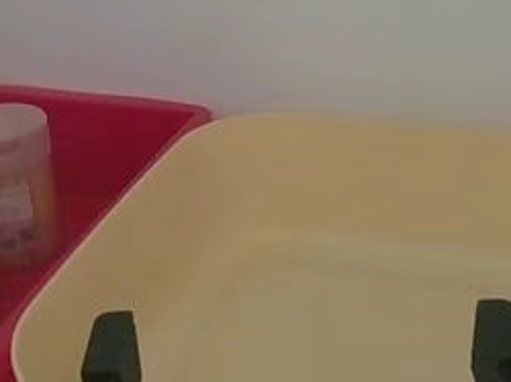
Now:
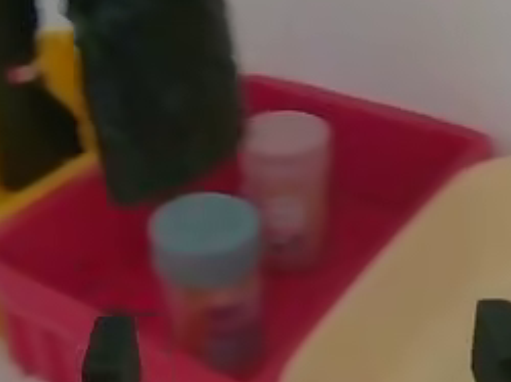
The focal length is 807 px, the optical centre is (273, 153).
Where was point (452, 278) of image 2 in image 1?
[187, 241]
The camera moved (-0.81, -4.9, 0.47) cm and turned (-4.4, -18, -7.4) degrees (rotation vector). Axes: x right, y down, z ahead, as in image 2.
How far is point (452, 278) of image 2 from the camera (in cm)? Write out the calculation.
Same point in image 1: (187, 241)
Lens distortion: small
With the camera's turn undone = (187, 241) rotated by (4.4, 18, 7.4) degrees = (436, 184)
Shift in y = 184 − 278 = -94 px
Pixels from centre = 184 − 153 = 31 px
Depth = (focal length × move down − pixels from centre × move ahead) ÷ shift = (807 × (-4.9) − 31 × 0.47) ÷ (-94) = (-3954.3 − 14.57) ÷ (-94) = -3968.87 ÷ (-94) = 42.2 cm
